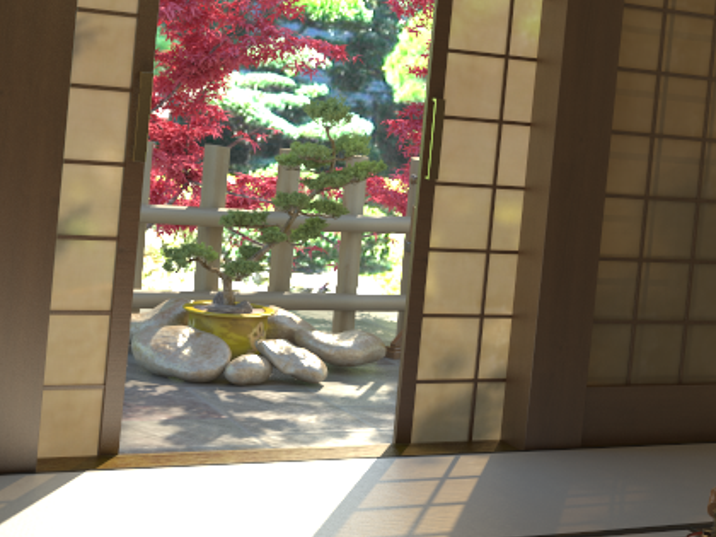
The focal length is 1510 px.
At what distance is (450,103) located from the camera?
5.65m

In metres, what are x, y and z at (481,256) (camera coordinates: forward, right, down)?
(5.80, 0.47, -0.04)

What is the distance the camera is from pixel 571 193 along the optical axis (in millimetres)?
5682

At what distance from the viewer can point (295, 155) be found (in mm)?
7490

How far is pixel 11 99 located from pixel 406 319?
66.2 inches

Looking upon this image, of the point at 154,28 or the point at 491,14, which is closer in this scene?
the point at 154,28

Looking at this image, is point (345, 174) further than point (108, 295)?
Yes

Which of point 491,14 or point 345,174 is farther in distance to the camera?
point 345,174

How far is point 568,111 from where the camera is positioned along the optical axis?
5.62 metres

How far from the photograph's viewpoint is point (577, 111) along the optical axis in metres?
5.64

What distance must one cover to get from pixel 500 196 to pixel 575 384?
776 mm

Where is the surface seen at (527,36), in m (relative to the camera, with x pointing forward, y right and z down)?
(5.74, 0.65, -0.89)

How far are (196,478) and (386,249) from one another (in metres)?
7.24

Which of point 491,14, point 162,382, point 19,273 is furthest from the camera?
point 162,382

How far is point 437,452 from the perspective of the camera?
18.6ft

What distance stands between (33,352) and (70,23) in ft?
3.41

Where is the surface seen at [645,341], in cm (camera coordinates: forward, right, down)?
(603, 115, 30)

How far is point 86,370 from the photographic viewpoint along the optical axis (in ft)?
17.3

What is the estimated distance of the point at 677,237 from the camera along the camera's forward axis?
6.02 m

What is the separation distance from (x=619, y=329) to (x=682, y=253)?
416mm

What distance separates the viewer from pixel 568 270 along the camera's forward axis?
573 cm

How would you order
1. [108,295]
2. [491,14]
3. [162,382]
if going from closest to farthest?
[108,295] → [491,14] → [162,382]

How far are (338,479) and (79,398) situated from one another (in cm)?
91
